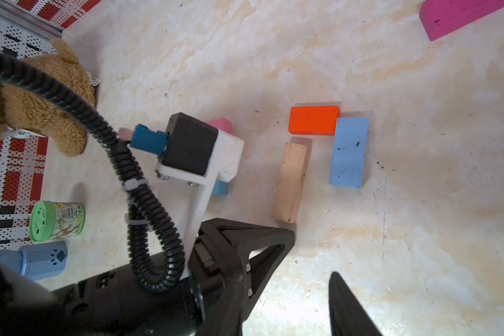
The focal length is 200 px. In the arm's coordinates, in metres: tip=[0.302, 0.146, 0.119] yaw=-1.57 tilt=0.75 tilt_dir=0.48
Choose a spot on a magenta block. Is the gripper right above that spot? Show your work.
Magenta block: pixel (459, 16)
Going straight down, the gripper lands at: (329, 251)
Gap right in the picture ≈ 0.115 m
Gap up in the picture ≈ 0.179 m
Picture right, in the arm's axes = (cos(yaw), sin(yaw)) = (cos(-1.57), sin(-1.57)) = (0.001, -1.000)
Picture up, in the arm's axes = (-sin(yaw), cos(yaw)) = (1.000, 0.001)
Move = gap right × picture right + gap up × picture up = 0.115 × (0.001, -1.000) + 0.179 × (1.000, 0.001) = (0.179, -0.115) m
New position = tip + move = (0.302, 0.146) + (0.179, -0.115) = (0.481, 0.031) m
Length of the move = √(0.179² + (-0.115)²) = 0.213 m
Lined up (within 0.02 m)? 0.213 ≥ 0.02, so no
